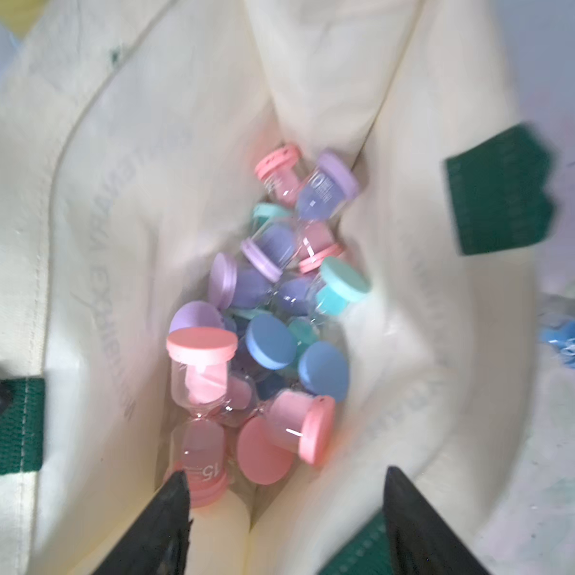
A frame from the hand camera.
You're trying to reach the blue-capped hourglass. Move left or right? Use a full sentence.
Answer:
Relative to the gripper, the blue-capped hourglass is on the right.
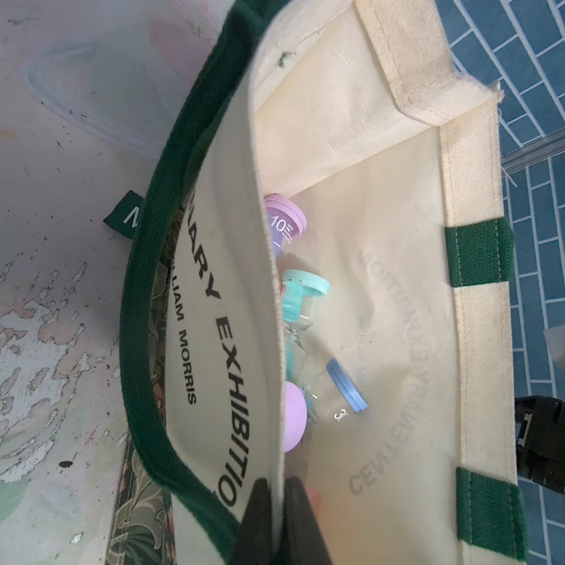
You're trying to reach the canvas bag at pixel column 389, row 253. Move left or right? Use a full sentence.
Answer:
Relative to the gripper, the canvas bag at pixel column 389, row 253 is on the right.
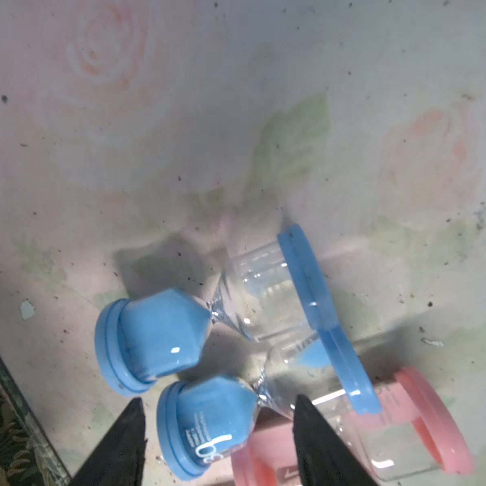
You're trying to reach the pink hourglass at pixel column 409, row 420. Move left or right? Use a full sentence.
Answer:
Relative to the gripper, the pink hourglass at pixel column 409, row 420 is on the right.
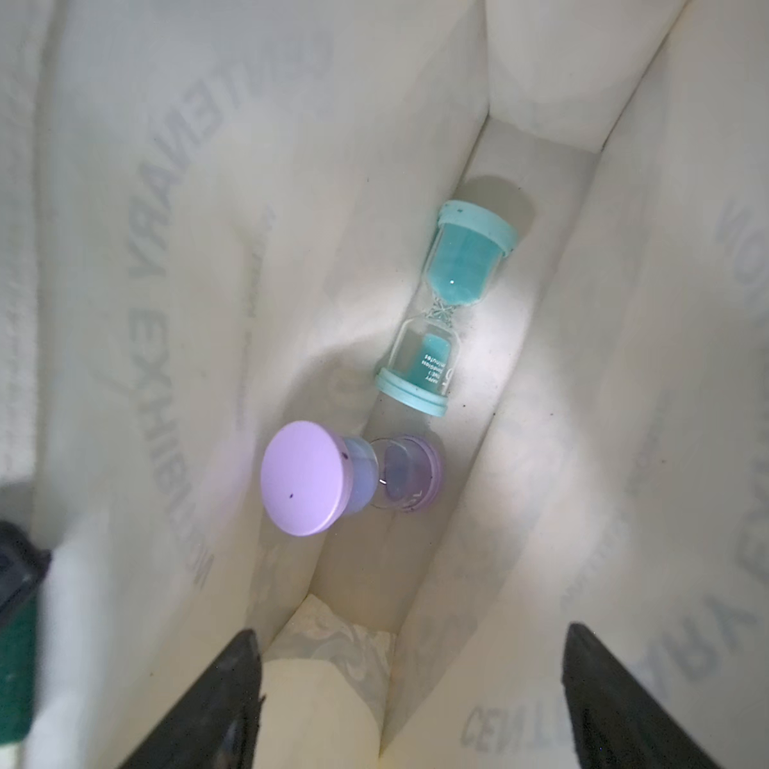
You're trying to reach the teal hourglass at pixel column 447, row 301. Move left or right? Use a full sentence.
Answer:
Relative to the gripper, the teal hourglass at pixel column 447, row 301 is on the right.
